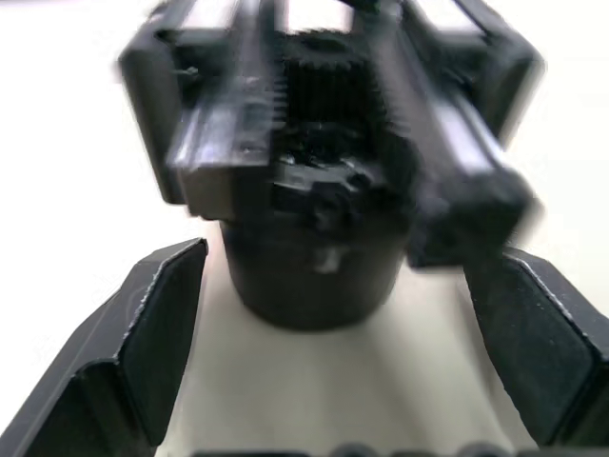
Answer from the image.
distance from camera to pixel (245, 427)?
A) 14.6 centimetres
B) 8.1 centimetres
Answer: B) 8.1 centimetres
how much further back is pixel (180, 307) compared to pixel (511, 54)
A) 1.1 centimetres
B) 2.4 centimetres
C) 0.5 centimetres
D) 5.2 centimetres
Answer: B) 2.4 centimetres
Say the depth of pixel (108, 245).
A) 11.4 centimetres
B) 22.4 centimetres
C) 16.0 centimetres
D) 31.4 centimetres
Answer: A) 11.4 centimetres
